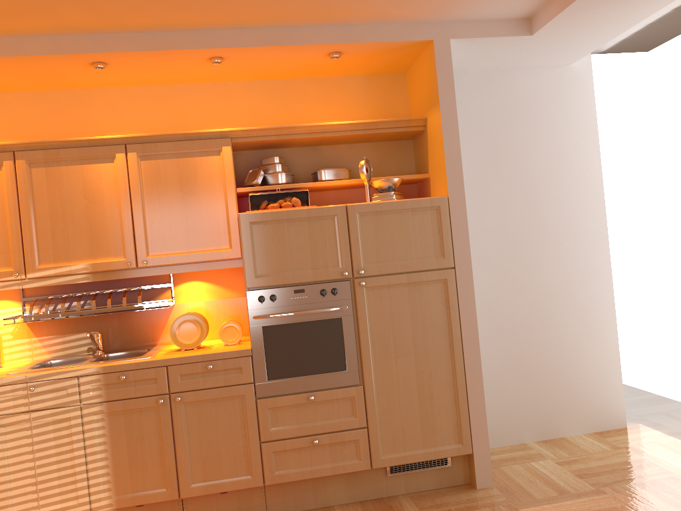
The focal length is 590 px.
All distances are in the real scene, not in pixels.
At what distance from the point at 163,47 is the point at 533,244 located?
2689 millimetres

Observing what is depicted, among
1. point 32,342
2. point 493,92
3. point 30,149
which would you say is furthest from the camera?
point 493,92

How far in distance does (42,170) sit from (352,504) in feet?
8.46

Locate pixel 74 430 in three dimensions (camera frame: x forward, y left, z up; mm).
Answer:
(3063, 1380, -907)

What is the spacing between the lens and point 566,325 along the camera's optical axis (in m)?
4.14

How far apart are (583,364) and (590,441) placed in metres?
0.51

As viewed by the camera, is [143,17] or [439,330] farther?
[439,330]

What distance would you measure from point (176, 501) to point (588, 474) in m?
2.36

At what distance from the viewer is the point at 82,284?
365 centimetres

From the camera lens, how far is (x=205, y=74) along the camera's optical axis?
3614mm

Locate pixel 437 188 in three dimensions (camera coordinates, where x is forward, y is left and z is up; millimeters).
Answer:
(3580, -587, 406)

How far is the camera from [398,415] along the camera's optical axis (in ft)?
11.0

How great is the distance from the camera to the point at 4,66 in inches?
125

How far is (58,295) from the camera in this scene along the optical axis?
362cm

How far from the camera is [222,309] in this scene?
377 centimetres

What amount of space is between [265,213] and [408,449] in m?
1.55

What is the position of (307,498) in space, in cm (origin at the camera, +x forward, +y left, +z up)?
(333, 19, -137)

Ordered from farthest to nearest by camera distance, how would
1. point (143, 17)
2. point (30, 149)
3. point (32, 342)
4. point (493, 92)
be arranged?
point (493, 92) → point (32, 342) → point (30, 149) → point (143, 17)

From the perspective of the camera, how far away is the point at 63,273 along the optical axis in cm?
332

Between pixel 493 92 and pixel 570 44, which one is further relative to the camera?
pixel 493 92

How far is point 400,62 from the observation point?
12.3ft

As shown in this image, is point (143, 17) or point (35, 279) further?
point (35, 279)

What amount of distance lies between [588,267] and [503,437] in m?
1.33
